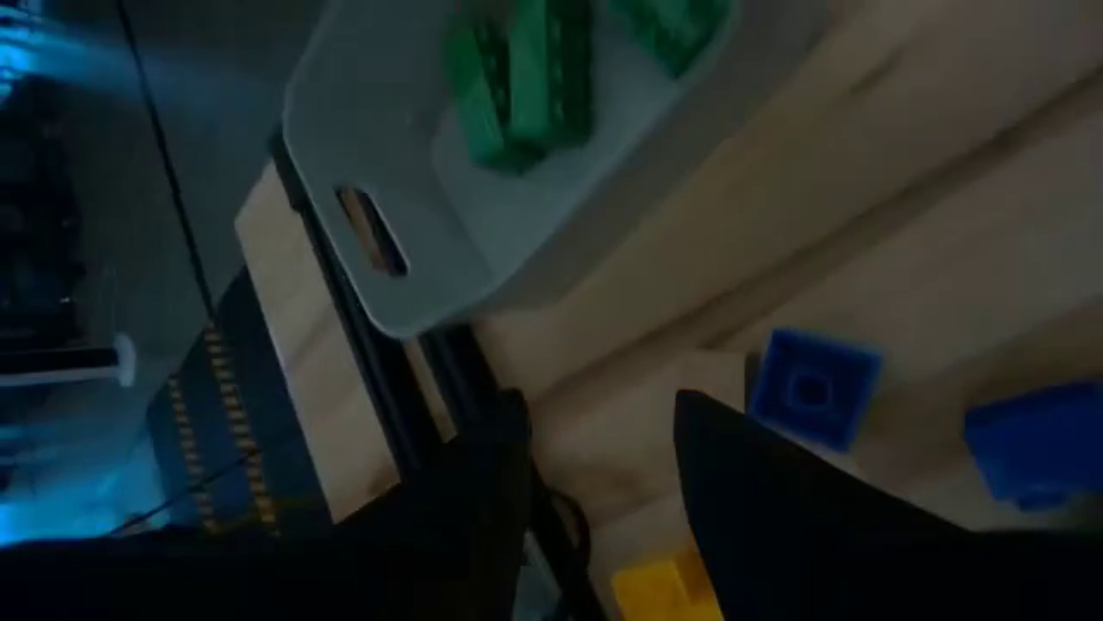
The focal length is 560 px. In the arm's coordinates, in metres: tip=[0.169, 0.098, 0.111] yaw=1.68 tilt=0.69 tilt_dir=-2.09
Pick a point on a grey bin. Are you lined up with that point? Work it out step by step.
Grey bin: at (516, 190)
Going straight down, the gripper lands at: (747, 379)
Error right in the image ≈ -0.116 m
Error up in the image ≈ 0.087 m
Image right, in the arm's axes = (cos(yaw), sin(yaw)) = (cos(1.68), sin(1.68)) = (-0.109, 0.994)
Image up, in the arm's axes = (-sin(yaw), cos(yaw)) = (-0.994, -0.109)
Move = error right · image right + error up · image up = -0.116 · (-0.109, 0.994) + 0.087 · (-0.994, -0.109) = (-0.074, -0.125) m
Goal = tip + move = (0.169, 0.098) + (-0.074, -0.125) = (0.095, -0.027) m
Length of the move = √((-0.074)² + (-0.125)²) = 0.145 m
Lined up (within 0.02 m)? 0.145 ≥ 0.02, so no
